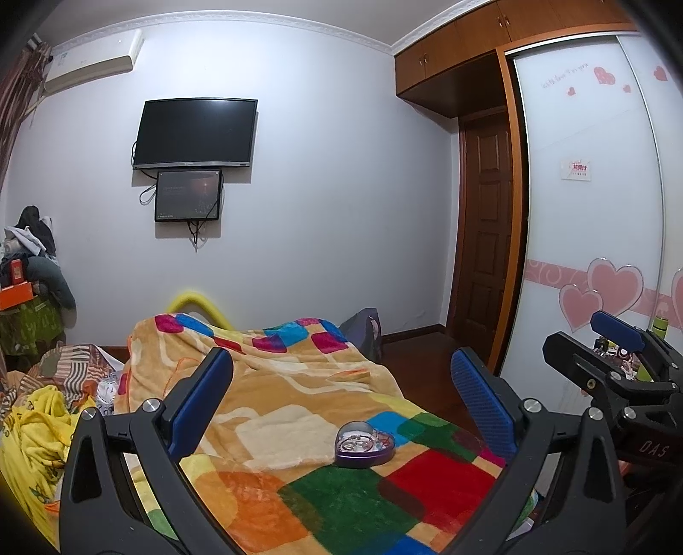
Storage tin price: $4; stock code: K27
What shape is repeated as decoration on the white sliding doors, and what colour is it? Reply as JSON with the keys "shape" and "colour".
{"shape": "heart", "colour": "pink"}
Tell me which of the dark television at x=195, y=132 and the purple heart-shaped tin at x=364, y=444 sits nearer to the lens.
From the camera's viewpoint, the closer of the dark television at x=195, y=132 and the purple heart-shaped tin at x=364, y=444 is the purple heart-shaped tin.
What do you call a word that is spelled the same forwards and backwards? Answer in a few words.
It's called a palindrome.
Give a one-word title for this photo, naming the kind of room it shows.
Bedroom
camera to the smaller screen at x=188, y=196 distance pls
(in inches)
The distance between the camera and the smaller screen at x=188, y=196 comes out to 48.0 in.
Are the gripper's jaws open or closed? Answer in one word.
Open
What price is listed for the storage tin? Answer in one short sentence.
The storage tin is listed at $4.
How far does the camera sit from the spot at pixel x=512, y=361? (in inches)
From the lens, the spot at pixel x=512, y=361 is about 42.6 in away.
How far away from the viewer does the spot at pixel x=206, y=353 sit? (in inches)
From the lens, the spot at pixel x=206, y=353 is about 26.6 in away.
